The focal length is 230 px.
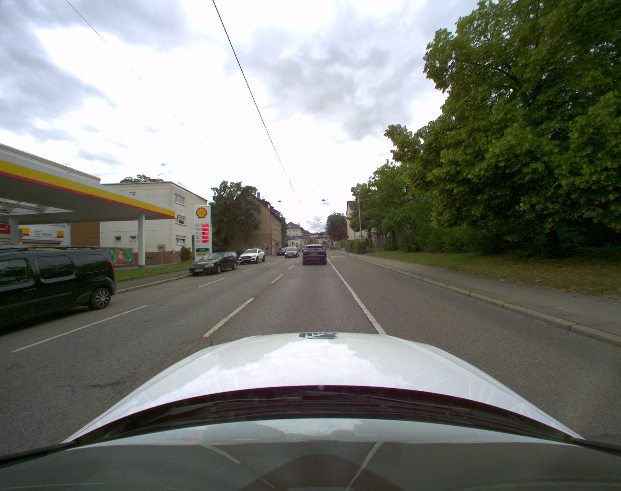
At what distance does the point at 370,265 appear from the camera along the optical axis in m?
16.9

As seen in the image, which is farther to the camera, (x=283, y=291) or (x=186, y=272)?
(x=186, y=272)

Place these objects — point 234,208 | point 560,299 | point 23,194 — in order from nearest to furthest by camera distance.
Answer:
point 560,299 < point 23,194 < point 234,208

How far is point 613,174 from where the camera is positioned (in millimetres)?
5406

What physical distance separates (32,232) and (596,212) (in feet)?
141

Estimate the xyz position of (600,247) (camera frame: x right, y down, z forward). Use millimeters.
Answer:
(11039, 122, 8985)

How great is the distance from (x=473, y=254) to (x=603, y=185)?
378 inches

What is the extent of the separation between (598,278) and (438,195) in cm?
502

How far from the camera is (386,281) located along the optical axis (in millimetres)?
9612

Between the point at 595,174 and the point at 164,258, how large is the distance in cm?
3419

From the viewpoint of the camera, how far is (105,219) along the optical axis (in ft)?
67.3

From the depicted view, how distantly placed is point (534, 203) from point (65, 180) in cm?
1987

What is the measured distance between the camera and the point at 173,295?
331 inches

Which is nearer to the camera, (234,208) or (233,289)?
(233,289)

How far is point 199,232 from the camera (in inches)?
953

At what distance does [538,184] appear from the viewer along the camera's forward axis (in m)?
7.32

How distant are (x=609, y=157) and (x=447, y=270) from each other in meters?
6.36

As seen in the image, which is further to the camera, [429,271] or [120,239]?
[120,239]

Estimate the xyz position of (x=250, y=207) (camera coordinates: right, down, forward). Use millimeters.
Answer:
(-12787, -7330, 46420)

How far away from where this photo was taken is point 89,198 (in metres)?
14.0

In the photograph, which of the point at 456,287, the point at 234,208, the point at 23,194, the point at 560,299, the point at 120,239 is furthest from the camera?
the point at 234,208

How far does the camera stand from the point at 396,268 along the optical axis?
1322 cm

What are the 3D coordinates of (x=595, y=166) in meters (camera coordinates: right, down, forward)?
(6.69, -1.84, 5.55)
